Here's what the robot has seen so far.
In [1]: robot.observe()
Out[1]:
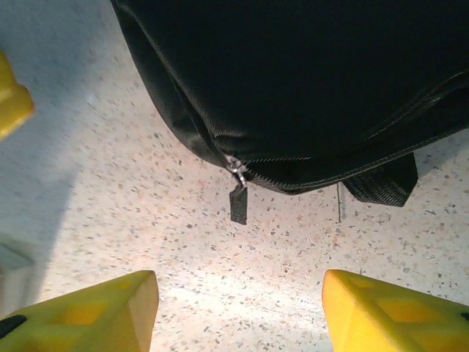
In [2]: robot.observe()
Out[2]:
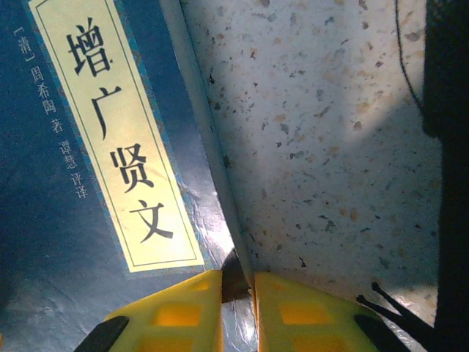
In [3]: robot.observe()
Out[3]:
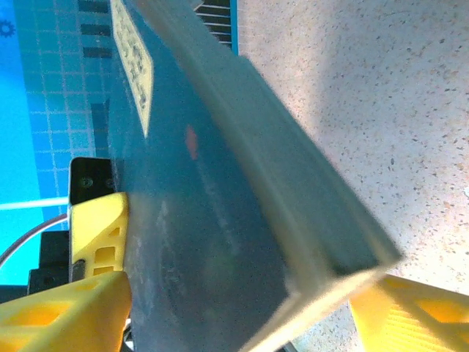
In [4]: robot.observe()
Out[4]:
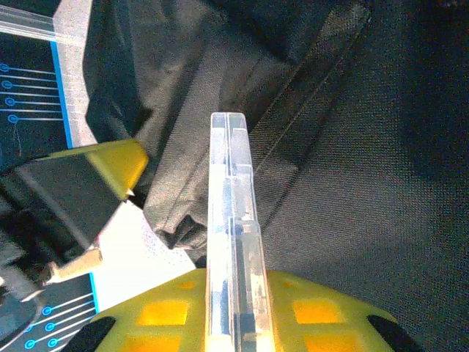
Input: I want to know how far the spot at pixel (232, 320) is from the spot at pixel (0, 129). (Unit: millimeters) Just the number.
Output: 747
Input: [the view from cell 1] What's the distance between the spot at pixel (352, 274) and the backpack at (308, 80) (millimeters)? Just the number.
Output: 93
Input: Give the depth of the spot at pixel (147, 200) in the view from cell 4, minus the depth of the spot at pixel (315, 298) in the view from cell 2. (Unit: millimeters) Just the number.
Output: 166
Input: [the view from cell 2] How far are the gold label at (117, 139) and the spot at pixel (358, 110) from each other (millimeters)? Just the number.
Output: 69
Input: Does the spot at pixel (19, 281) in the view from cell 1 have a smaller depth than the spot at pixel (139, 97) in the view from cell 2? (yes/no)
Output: no
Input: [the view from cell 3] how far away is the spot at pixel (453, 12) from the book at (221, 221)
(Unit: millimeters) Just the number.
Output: 227
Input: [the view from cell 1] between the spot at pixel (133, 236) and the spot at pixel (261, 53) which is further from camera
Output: spot at pixel (133, 236)
